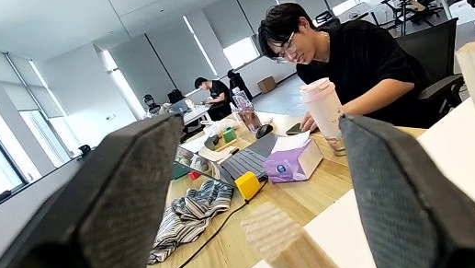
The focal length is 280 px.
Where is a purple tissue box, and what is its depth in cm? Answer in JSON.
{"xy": [293, 165], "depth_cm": 65.1}
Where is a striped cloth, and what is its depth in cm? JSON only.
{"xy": [188, 215], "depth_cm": 71.9}
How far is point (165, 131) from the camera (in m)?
0.086
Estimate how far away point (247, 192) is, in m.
0.693
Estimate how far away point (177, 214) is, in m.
0.733
